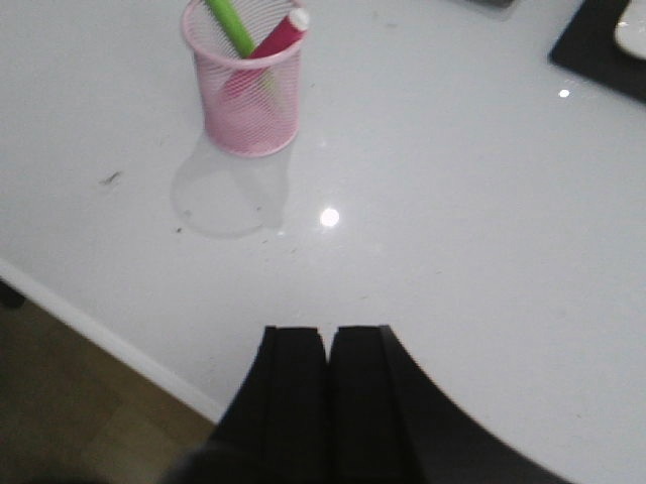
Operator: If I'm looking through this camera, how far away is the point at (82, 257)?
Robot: That's 35.9 cm.
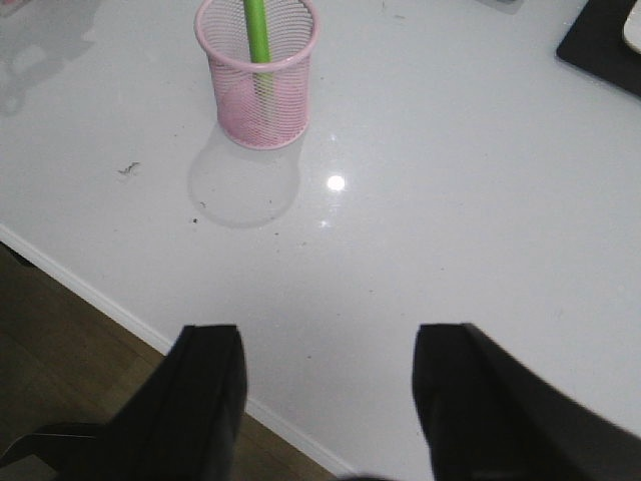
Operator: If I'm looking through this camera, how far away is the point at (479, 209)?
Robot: That's 41.3 cm.
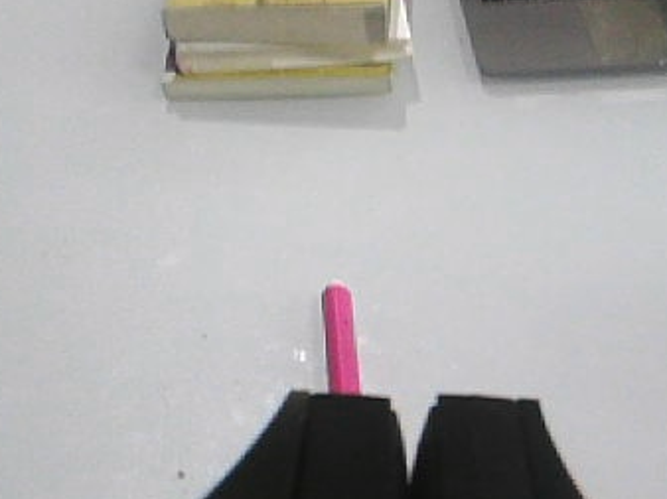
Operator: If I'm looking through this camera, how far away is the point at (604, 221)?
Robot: That's 55.8 cm.
